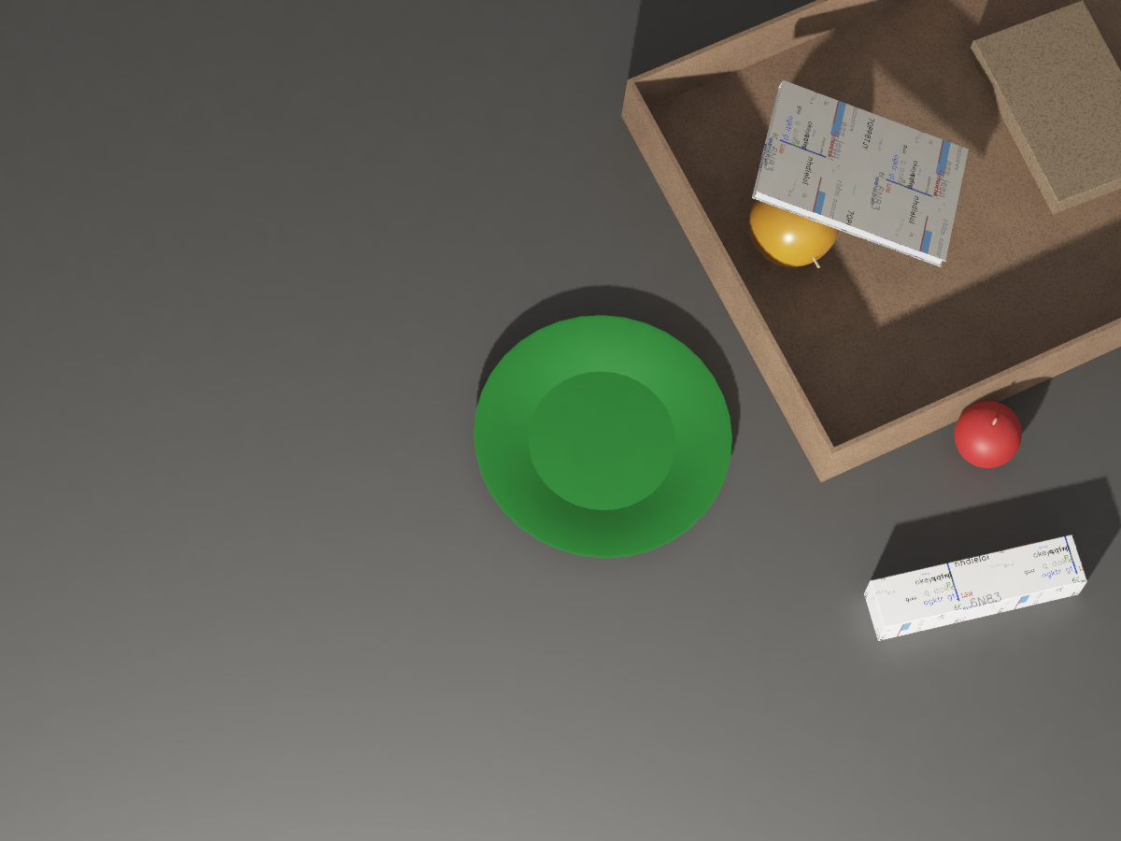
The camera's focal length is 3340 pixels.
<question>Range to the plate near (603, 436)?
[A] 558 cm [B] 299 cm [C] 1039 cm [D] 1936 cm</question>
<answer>B</answer>
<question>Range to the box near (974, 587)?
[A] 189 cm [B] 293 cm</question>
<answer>B</answer>
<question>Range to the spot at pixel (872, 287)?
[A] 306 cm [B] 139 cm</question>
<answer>A</answer>
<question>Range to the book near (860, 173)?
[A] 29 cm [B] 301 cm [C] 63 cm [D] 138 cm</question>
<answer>B</answer>
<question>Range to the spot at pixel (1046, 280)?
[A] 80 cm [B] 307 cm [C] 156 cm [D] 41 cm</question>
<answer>B</answer>
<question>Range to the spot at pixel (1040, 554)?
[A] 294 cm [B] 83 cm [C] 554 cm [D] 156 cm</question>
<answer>A</answer>
